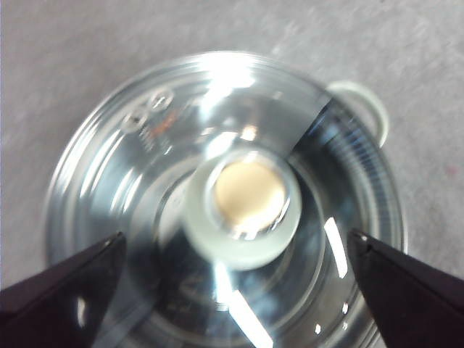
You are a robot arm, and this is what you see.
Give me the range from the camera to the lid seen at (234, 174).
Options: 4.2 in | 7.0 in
7.0 in
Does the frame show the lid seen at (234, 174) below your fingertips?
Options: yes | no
no
